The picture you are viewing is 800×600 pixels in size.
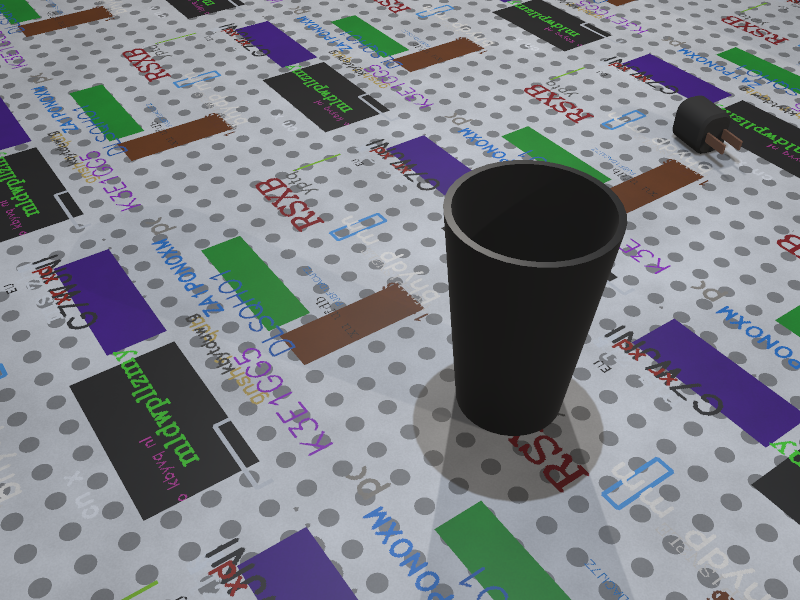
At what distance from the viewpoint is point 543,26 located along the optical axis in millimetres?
688

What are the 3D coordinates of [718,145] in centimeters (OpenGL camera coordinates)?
(19.7, 9.5, -52.6)

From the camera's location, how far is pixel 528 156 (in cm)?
54.2

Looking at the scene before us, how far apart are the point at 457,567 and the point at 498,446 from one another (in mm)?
62

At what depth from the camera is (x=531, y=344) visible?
32.6 cm

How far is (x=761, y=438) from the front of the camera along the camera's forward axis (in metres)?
0.37

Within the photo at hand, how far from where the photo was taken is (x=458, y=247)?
312mm

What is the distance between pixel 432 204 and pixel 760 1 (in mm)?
419

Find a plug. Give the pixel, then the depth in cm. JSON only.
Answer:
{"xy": [704, 126], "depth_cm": 52.9}

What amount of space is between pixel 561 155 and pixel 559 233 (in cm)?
20.0

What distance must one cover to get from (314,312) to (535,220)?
5.10 inches

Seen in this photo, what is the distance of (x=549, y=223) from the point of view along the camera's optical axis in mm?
358

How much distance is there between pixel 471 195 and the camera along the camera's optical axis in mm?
343

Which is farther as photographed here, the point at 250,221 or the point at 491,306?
the point at 250,221

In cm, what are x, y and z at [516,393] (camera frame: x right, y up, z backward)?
(4.8, -3.8, -35.0)

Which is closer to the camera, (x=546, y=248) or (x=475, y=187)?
(x=475, y=187)

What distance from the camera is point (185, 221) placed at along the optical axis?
48.7 centimetres

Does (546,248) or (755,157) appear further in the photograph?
(755,157)
